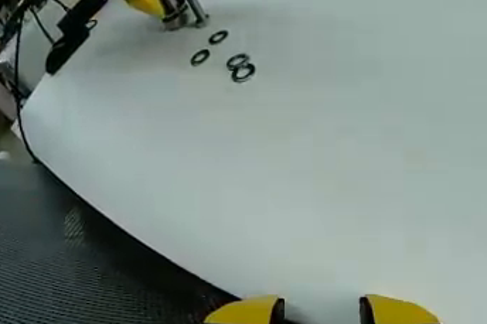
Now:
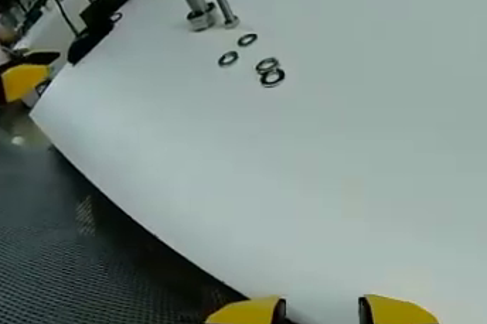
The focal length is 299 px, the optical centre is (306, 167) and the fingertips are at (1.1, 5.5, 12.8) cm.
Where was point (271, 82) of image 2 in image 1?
[242, 78]
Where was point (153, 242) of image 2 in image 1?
[142, 249]
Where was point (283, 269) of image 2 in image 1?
[274, 269]
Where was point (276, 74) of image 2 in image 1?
[247, 69]
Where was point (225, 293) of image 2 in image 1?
[218, 295]
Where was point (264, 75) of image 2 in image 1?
[234, 71]
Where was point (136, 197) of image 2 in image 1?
[120, 204]
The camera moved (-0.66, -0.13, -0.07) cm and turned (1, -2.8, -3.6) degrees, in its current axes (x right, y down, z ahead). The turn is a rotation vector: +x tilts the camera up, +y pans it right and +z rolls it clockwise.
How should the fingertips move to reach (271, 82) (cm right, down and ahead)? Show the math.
In image 1: (242, 78)
Lens distortion: small
With the camera's turn undone = (242, 78) rotated by (-1, 2.8, 3.6) degrees = (263, 81)
Shift in x = 263 - 271 = -8 px, too small to triangulate
Depth ≈ 21.5 cm
Right of the camera ≈ -2.6 cm
Down from the camera ≈ -6.3 cm
Offset = (right, down, depth) - fingertips = (-2.6, -6.3, 21.5) - (1.1, 5.5, 12.8) = (-3.7, -11.8, 8.7) cm
Is that point where the fingertips would close? no
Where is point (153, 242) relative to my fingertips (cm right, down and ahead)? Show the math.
In image 1: (142, 249)
Lens distortion: too large to triangulate
Depth ≈ 16.9 cm
Right of the camera ≈ -9.8 cm
Down from the camera ≈ 4.8 cm
Offset = (right, down, depth) - fingertips = (-9.8, 4.8, 16.9) - (1.1, 5.5, 12.8) = (-10.9, -0.7, 4.1) cm
Is that point where the fingertips would close? no
